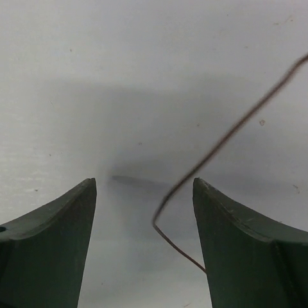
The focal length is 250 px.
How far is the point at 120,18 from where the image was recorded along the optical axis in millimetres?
150

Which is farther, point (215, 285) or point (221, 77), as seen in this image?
point (221, 77)

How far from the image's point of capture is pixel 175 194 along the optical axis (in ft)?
0.570

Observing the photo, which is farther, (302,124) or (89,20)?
(302,124)

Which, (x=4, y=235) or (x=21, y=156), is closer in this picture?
(x=4, y=235)

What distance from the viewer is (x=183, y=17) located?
15.7 cm

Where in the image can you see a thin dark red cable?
[213, 151]

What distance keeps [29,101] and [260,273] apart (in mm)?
146

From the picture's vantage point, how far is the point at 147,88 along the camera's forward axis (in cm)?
15.9

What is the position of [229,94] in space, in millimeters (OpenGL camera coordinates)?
(51, 40, -171)

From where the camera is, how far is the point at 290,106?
181mm

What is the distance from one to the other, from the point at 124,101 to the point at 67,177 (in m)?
0.061

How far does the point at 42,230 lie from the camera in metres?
0.073

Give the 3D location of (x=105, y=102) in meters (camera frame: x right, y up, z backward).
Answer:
(-0.031, 0.033, -0.156)

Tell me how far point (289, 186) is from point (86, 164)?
0.149 metres

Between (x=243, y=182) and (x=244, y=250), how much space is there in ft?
0.390

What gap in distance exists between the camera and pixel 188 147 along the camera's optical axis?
0.170 metres

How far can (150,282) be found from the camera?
0.181 metres
